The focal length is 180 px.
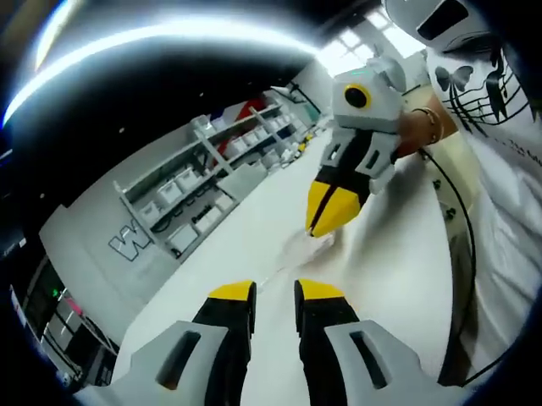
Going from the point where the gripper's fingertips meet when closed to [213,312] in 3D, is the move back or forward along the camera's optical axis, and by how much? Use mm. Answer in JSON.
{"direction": "back", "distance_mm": 54}

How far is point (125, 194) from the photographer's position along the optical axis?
5.968ft

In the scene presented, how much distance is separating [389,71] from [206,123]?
3538mm

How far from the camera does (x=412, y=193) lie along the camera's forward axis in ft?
0.502

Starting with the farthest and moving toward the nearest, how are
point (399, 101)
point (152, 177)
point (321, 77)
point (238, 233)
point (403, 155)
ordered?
point (321, 77) → point (152, 177) → point (238, 233) → point (403, 155) → point (399, 101)

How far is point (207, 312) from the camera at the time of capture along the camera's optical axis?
0.070 m

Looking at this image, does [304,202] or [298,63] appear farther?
[298,63]

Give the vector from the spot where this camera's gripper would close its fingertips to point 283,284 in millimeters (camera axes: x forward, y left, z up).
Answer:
(73, -12, -44)

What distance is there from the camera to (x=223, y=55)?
2.404 meters

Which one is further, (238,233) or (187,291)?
(238,233)

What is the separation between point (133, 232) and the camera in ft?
7.281

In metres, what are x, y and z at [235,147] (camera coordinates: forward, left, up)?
(3.176, 0.749, 1.074)

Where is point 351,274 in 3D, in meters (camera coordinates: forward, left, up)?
(0.138, -0.067, -0.061)

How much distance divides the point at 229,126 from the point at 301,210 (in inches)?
132.62

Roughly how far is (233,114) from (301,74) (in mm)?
2791

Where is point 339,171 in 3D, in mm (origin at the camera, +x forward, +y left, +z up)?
(160, -61, 32)

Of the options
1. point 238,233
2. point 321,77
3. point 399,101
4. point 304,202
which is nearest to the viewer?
point 399,101

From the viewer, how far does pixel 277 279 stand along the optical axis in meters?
0.214

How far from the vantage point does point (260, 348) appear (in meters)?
0.128

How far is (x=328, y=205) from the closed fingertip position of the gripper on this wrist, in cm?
7.2

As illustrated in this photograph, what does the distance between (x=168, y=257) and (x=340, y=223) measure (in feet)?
4.879

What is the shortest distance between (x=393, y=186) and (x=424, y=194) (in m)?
0.056

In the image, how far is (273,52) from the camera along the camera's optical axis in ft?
10.821

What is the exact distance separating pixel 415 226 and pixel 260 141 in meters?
3.584

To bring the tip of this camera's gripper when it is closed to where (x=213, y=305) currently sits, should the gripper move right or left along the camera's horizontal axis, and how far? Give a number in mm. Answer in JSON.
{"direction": "left", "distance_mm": 28}

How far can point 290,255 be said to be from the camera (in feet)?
0.793
